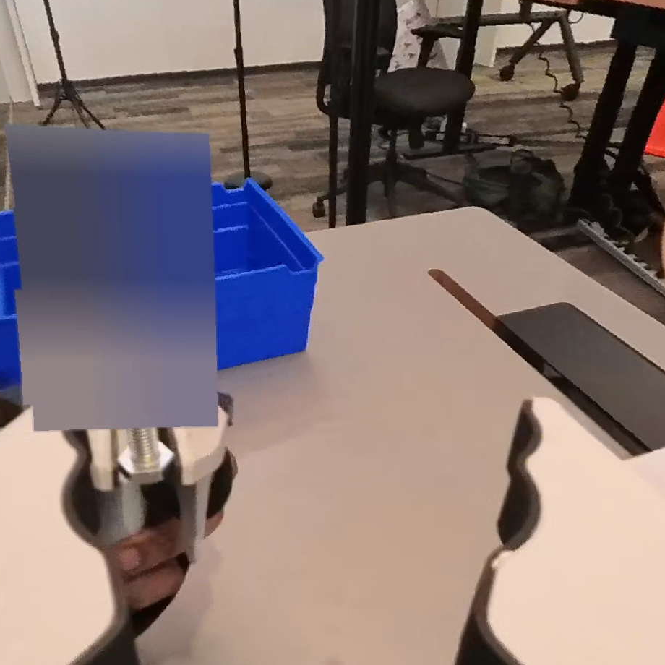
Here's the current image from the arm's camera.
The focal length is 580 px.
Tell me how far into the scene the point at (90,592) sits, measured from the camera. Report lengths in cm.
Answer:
Measured from the camera, the point at (90,592) is 6.9 cm away.
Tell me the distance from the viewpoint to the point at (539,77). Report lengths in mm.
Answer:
The estimated depth of the point at (539,77) from the camera is 5333 mm.
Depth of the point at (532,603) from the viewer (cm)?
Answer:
The range from the camera to the point at (532,603) is 7.1 cm.
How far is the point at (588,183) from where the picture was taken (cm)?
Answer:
In camera coordinates, the point at (588,183) has a depth of 271.6 cm.
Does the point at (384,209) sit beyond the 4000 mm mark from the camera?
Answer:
no
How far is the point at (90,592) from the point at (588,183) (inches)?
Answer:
The direct distance between the point at (90,592) and the point at (588,183) works out to 115.8 in.
